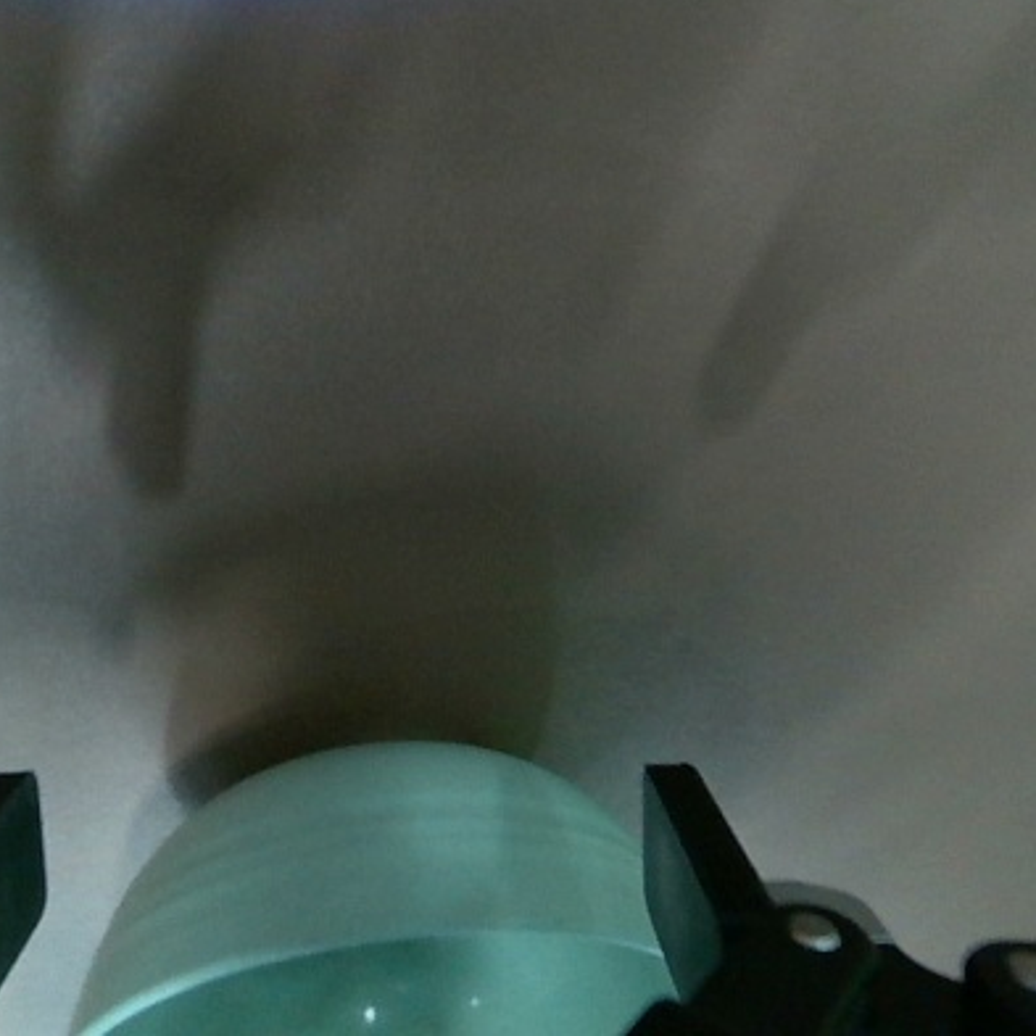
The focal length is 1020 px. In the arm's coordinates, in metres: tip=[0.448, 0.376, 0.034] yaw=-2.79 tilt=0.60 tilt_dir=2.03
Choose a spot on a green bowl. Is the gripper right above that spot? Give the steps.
Green bowl: pixel (357, 902)
Spot straight below the gripper: (339, 596)
Error right in the picture ~ 0.000 m
Error up in the picture ~ -0.011 m
Picture right, in the arm's axes = (cos(yaw), sin(yaw)) = (cos(-2.79), sin(-2.79)) = (-0.939, -0.344)
Picture up, in the arm's axes = (-sin(yaw), cos(yaw)) = (0.344, -0.939)
Move = error right * picture right + error up * picture up = 0.000 * (-0.939, -0.344) + (-0.011) * (0.344, -0.939) = (-0.004, 0.010) m
New position = tip + move = (0.448, 0.376) + (-0.004, 0.010) = (0.444, 0.386) m
Length of the move = sqrt((-0.004)**2 + 0.010**2) = 0.011 m
Lined up (within 0.02 m)? 0.011 < 0.02, so yes
